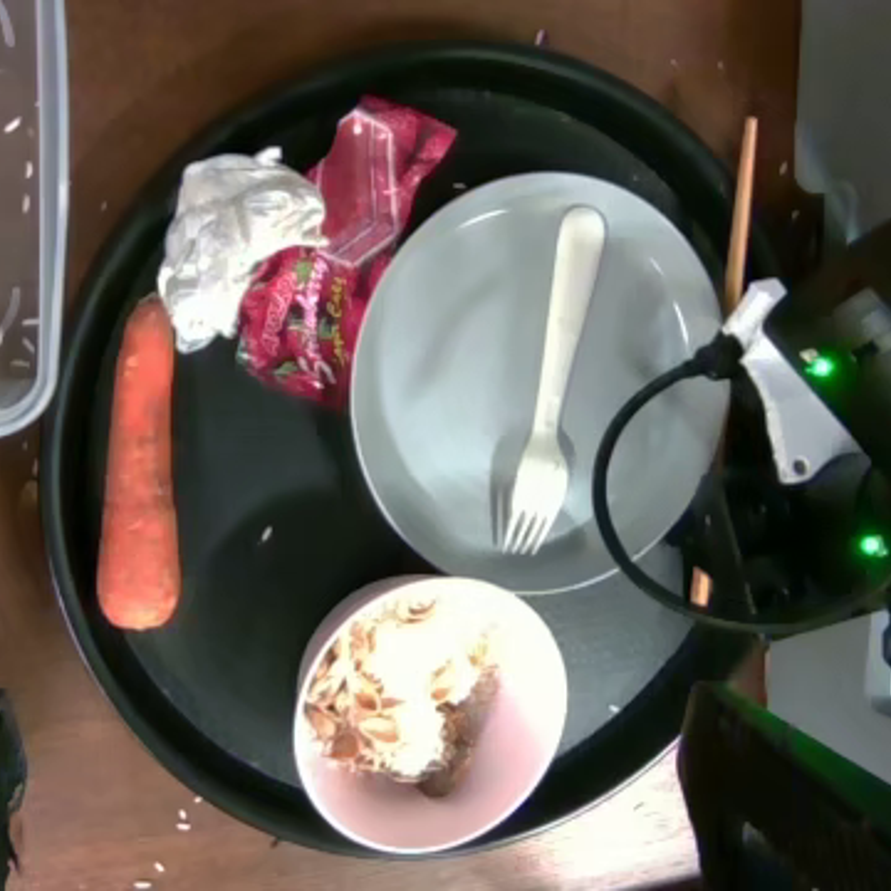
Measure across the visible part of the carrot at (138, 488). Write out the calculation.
Physical span ≈ 12.9 cm
Edge pixels: (138, 303), (138, 629)
Span in the image = 629 - 303 = 326 px
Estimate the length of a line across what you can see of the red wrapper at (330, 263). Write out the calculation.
Physical span ≈ 12.6 cm
Edge pixels: (279, 388), (395, 106)
Span in the image = sqrt((395 - 279)^2 + (388 - 106)^2) = 305 px
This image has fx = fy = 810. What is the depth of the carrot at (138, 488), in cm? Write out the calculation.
Distance from the camera = focal length * physical span / span in the image = 810 * 12.9 / 326 = 32.1 cm
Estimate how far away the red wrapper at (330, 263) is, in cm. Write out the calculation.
Distance from the camera = focal length * physical span / span in the image = 810 * 12.6 / 305 = 33.5 cm
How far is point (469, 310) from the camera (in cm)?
36.2
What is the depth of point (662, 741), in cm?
41.0
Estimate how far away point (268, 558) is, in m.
0.356
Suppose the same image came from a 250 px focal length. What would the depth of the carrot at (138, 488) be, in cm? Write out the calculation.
Distance from the camera = focal length * physical span / span in the image = 250 * 12.9 / 326 = 9.9 cm
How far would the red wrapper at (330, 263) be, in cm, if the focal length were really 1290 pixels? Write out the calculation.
Distance from the camera = focal length * physical span / span in the image = 1290 * 12.6 / 305 = 53.3 cm
